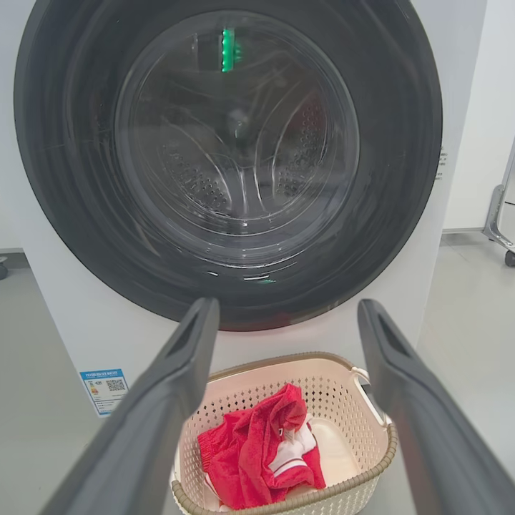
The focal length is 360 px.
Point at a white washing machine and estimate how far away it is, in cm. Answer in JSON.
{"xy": [209, 129], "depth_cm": 46.2}
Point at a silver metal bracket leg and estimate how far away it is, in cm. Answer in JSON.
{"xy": [514, 252], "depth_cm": 114.4}
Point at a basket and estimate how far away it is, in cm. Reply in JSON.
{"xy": [355, 433], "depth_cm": 55.5}
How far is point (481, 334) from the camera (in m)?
0.856
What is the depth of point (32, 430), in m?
0.621
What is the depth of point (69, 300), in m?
0.505
